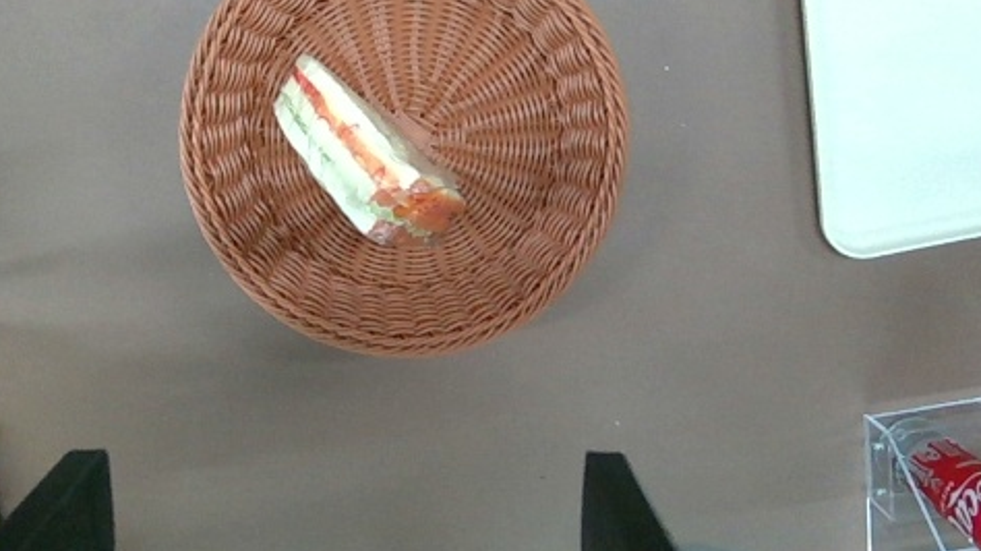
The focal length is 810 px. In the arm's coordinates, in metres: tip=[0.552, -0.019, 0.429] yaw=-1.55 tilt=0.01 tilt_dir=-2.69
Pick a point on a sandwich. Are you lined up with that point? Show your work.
Sandwich: at (365, 152)
Spot straight below the gripper: (386, 207)
Error right in the picture ≈ -0.012 m
Error up in the picture ≈ 0.028 m
Picture right, in the arm's axes = (cos(yaw), sin(yaw)) = (cos(-1.55), sin(-1.55)) = (0.021, -1.000)
Picture up, in the arm's axes = (-sin(yaw), cos(yaw)) = (1.000, 0.021)
Move = error right × picture right + error up × picture up = -0.012 × (0.021, -1.000) + 0.028 × (1.000, 0.021) = (0.028, 0.013) m
Goal = tip + move = (0.552, -0.019) + (0.028, 0.013) = (0.580, -0.006) m
Length of the move = √(0.028² + 0.013²) = 0.031 m
Lined up (within 0.02 m)? 0.031 ≥ 0.02, so no
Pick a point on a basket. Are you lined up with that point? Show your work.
Basket: at (234, 189)
Spot straight below the gripper: (386, 207)
Error right in the picture ≈ -0.106 m
Error up in the picture ≈ -0.005 m, ignoring height (the point only appears above the landing spot because of the viewpoint)
Picture right, in the arm's axes = (cos(yaw), sin(yaw)) = (cos(-1.55), sin(-1.55)) = (0.021, -1.000)
Picture up, in the arm's axes = (-sin(yaw), cos(yaw)) = (1.000, 0.021)
Move = error right × picture right + error up × picture up = -0.106 × (0.021, -1.000) + (-0.005) × (1.000, 0.021) = (-0.007, 0.106) m
Goal = tip + move = (0.552, -0.019) + (-0.007, 0.106) = (0.545, 0.087) m
Length of the move = √((-0.007)² + 0.106²) = 0.106 m
Lined up (within 0.02 m)? 0.106 ≥ 0.02, so no
